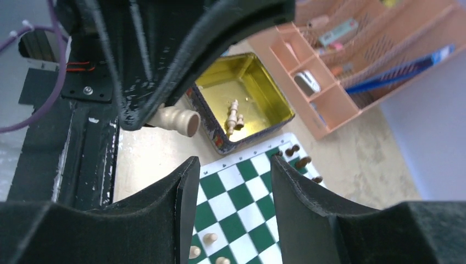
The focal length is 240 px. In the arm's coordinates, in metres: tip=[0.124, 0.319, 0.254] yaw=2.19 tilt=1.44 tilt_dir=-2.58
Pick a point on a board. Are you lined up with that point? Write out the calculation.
Board: pixel (235, 210)
Spot straight below the gripper: (173, 225)
Error right in the picture ≈ 0.098 m
Error up in the picture ≈ 0.031 m
Picture right, in the arm's axes = (cos(yaw), sin(yaw)) = (cos(2.19), sin(2.19)) = (-0.580, 0.814)
Picture up, in the arm's axes = (-sin(yaw), cos(yaw)) = (-0.814, -0.580)
Move = error right × picture right + error up × picture up = 0.098 × (-0.580, 0.814) + 0.031 × (-0.814, -0.580) = (-0.082, 0.062) m
New position = tip + move = (0.124, 0.319) + (-0.082, 0.062) = (0.042, 0.381) m
Length of the move = √((-0.082)² + 0.062²) = 0.103 m
Lined up (within 0.02 m)? 0.103 ≥ 0.02, so no
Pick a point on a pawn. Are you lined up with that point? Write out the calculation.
Pawn: pixel (295, 148)
Spot straight below the gripper: (173, 225)
Error right in the picture ≈ 0.214 m
Error up in the picture ≈ 0.153 m
Picture right, in the arm's axes = (cos(yaw), sin(yaw)) = (cos(2.19), sin(2.19)) = (-0.580, 0.814)
Picture up, in the arm's axes = (-sin(yaw), cos(yaw)) = (-0.814, -0.580)
Move = error right × picture right + error up × picture up = 0.214 × (-0.580, 0.814) + 0.153 × (-0.814, -0.580) = (-0.249, 0.085) m
New position = tip + move = (0.124, 0.319) + (-0.249, 0.085) = (-0.125, 0.404) m
Length of the move = √((-0.249)² + 0.085²) = 0.263 m
Lined up (within 0.02 m)? 0.263 ≥ 0.02, so no
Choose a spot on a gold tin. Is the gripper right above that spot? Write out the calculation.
Gold tin: pixel (237, 79)
Spot straight below the gripper: (173, 225)
Error right in the picture ≈ 0.097 m
Error up in the picture ≈ 0.309 m
Picture right, in the arm's axes = (cos(yaw), sin(yaw)) = (cos(2.19), sin(2.19)) = (-0.580, 0.814)
Picture up, in the arm's axes = (-sin(yaw), cos(yaw)) = (-0.814, -0.580)
Move = error right × picture right + error up × picture up = 0.097 × (-0.580, 0.814) + 0.309 × (-0.814, -0.580) = (-0.308, -0.100) m
New position = tip + move = (0.124, 0.319) + (-0.308, -0.100) = (-0.184, 0.219) m
Length of the move = √((-0.308)² + (-0.100)²) = 0.324 m
Lined up (within 0.02 m)? 0.324 ≥ 0.02, so no
